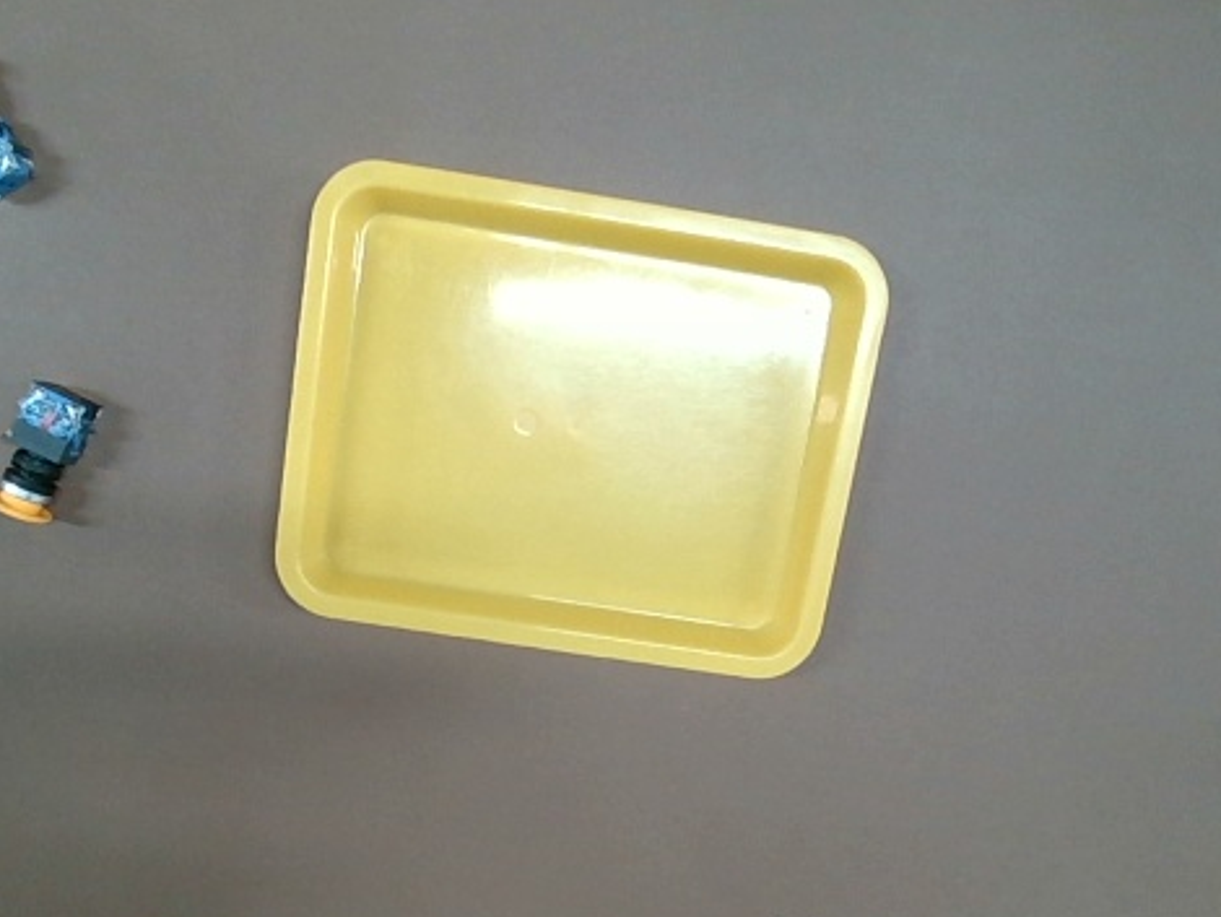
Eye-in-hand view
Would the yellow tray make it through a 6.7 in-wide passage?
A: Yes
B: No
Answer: B
